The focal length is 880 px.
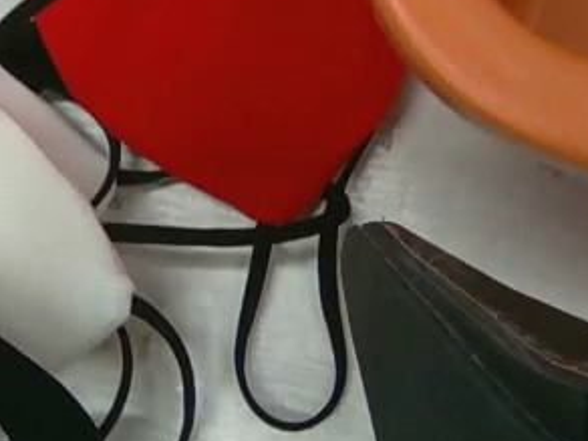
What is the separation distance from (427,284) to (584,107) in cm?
4.6

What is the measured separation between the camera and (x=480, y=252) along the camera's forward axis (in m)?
0.25

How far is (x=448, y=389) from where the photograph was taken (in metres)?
0.11

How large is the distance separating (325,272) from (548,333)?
5.93 inches

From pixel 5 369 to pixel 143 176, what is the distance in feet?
0.24

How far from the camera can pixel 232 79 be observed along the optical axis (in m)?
0.23

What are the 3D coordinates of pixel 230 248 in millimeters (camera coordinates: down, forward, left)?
(8, 255, 19)

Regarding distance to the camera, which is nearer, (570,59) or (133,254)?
(570,59)

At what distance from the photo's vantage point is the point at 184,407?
0.813 ft

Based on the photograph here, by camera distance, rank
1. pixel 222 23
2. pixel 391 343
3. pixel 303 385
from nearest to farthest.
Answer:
1. pixel 391 343
2. pixel 222 23
3. pixel 303 385

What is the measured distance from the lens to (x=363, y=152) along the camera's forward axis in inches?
9.72

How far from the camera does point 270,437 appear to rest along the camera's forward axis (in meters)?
0.25

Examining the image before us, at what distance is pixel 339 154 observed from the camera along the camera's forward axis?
24.2cm

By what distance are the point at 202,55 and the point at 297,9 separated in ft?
0.09

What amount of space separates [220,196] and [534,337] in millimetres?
152

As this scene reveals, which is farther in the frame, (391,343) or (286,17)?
(286,17)

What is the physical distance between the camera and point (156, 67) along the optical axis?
231mm

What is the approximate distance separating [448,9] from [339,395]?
130mm

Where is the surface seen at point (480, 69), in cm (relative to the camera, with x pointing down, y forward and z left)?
(-2.4, 14.5, -2.9)

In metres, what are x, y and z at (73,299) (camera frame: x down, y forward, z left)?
(0.020, 0.217, 0.055)

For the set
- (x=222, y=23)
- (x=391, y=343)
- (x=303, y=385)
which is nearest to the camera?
(x=391, y=343)

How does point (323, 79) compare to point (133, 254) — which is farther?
point (133, 254)

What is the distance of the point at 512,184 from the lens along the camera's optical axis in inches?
9.80
